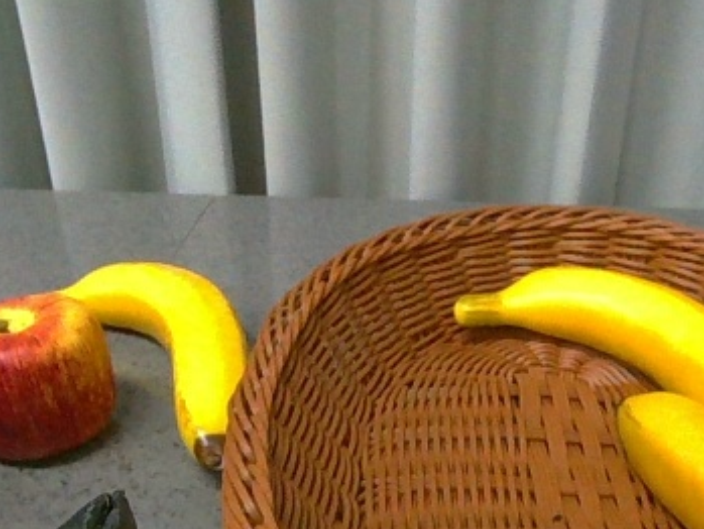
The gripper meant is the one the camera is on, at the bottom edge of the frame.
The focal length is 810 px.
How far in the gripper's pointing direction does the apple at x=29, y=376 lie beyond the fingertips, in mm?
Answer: 198 millimetres along the approach axis.
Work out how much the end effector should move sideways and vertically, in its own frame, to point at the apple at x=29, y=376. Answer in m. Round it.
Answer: The gripper should go 0.15 metres left and 0.11 metres down.
